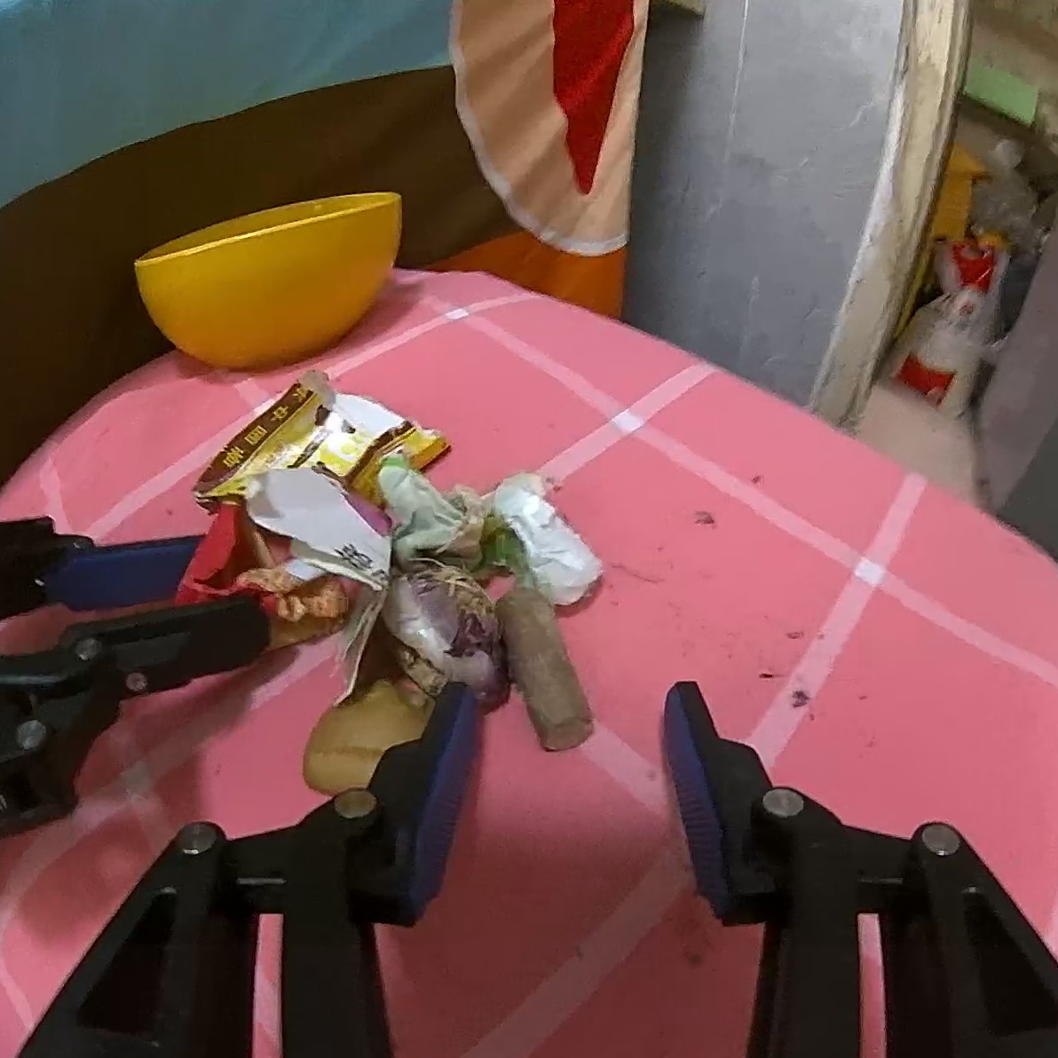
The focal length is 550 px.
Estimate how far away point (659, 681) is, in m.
0.138
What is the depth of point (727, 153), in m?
0.428
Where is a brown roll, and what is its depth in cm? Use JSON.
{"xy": [543, 670], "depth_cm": 12.5}
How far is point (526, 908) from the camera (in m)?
0.098
